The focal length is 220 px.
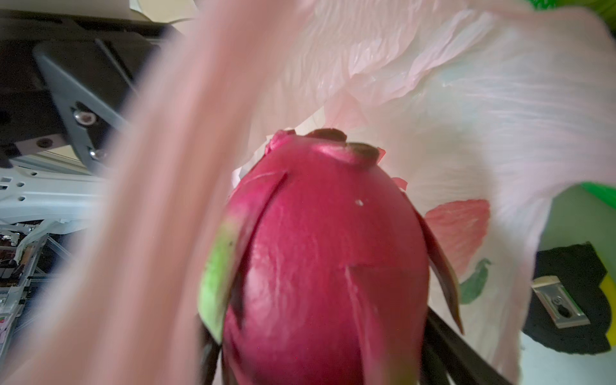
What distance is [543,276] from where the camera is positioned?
0.569ft

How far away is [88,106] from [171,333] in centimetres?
10.9

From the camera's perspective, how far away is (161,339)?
110 mm

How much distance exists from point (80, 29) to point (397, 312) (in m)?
0.168

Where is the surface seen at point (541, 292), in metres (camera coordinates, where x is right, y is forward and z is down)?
(0.180, 0.172, 0.079)

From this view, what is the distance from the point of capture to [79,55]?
0.090 m

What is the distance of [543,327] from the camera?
0.167m

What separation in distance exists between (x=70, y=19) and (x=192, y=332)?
14.0cm

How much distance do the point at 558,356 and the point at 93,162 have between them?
358 mm

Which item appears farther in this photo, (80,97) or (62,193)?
(62,193)

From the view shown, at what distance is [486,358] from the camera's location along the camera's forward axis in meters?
0.178

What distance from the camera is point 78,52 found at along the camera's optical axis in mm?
90

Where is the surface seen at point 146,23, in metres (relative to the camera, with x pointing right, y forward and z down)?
(-0.098, 0.124, -0.088)

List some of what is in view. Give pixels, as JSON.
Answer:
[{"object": "pink dragon fruit", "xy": [327, 267]}]

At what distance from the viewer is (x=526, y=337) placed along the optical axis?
0.192m

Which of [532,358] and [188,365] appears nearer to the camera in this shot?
[188,365]

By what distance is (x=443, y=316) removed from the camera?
0.380ft

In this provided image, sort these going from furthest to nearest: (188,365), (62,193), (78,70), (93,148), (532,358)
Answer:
(62,193)
(532,358)
(93,148)
(78,70)
(188,365)
